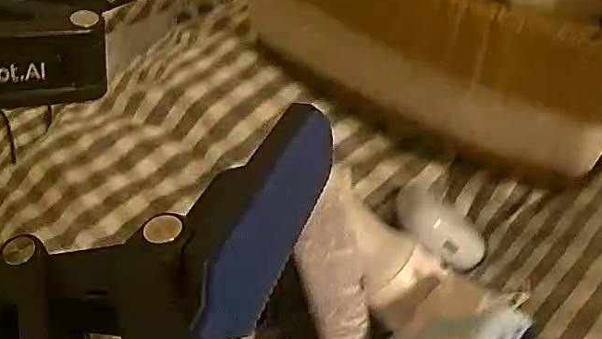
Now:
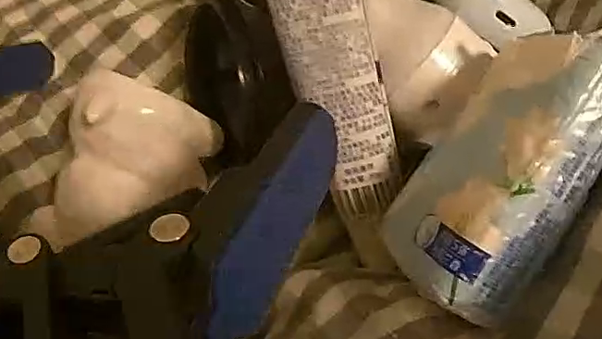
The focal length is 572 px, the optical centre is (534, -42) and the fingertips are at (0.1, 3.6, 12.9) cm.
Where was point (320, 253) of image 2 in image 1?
out of view
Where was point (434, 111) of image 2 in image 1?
[396, 308]
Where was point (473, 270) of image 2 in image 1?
out of view
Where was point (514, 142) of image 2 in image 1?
out of view
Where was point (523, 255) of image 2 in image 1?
out of view
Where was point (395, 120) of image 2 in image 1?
[370, 312]
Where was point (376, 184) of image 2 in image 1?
out of view
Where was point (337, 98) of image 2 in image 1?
[333, 301]
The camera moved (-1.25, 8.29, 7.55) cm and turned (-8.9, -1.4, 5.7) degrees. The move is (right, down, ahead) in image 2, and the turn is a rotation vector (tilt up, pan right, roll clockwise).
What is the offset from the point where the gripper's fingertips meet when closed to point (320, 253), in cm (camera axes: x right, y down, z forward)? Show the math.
Match in image 1: out of view, so can't triangulate
Estimated depth ≈ 15.9 cm
Right of the camera ≈ -7.0 cm
Down from the camera ≈ 9.6 cm
From the fingertips = (right, down, depth) - fingertips = (-7.0, 9.6, 15.9) - (0.1, 3.6, 12.9) = (-7.1, 6.0, 3.0) cm
Is that point where the fingertips would close? no
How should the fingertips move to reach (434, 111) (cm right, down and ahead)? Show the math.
Match in image 1: (396, 308)
Lens distortion: too large to triangulate
Estimated depth ≈ 16.8 cm
Right of the camera ≈ -3.1 cm
Down from the camera ≈ 4.7 cm
From the fingertips = (right, down, depth) - fingertips = (-3.1, 4.7, 16.8) - (0.1, 3.6, 12.9) = (-3.2, 1.1, 3.9) cm
Is that point where the fingertips would close? no
